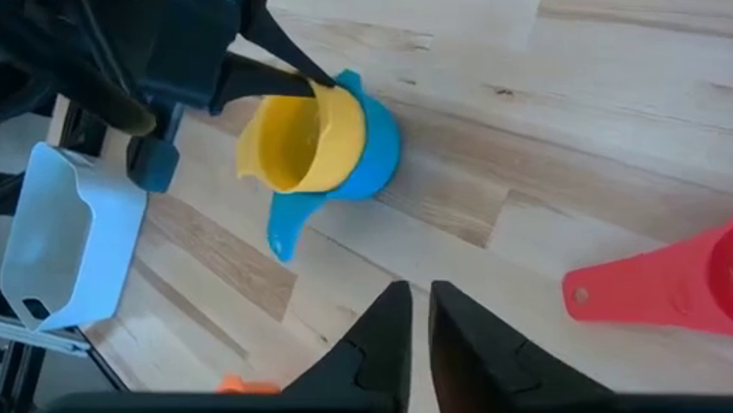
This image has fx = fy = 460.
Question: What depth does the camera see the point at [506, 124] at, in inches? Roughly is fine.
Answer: 12 in

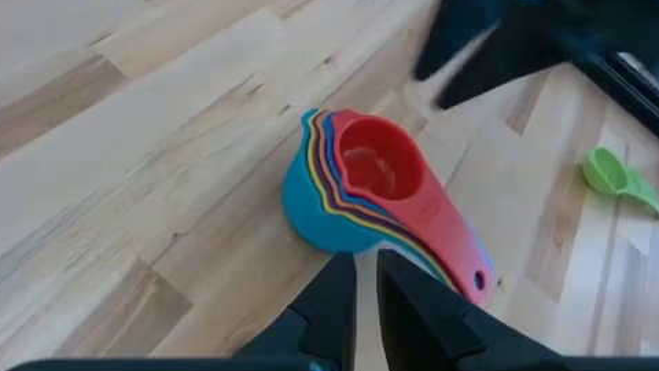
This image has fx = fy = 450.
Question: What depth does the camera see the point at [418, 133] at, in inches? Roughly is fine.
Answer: 16 in

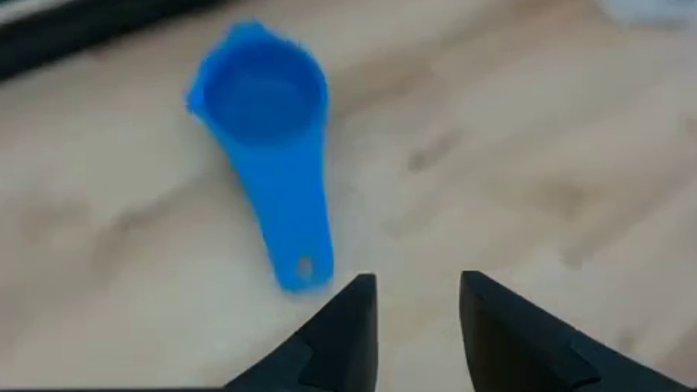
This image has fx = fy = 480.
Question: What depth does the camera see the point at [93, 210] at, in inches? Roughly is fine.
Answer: 10 in

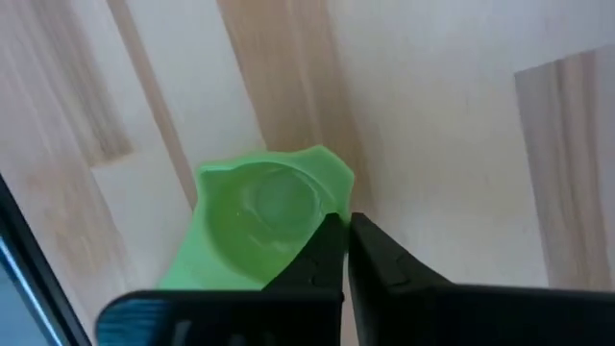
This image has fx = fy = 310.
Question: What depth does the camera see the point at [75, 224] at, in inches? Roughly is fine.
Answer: 6 in

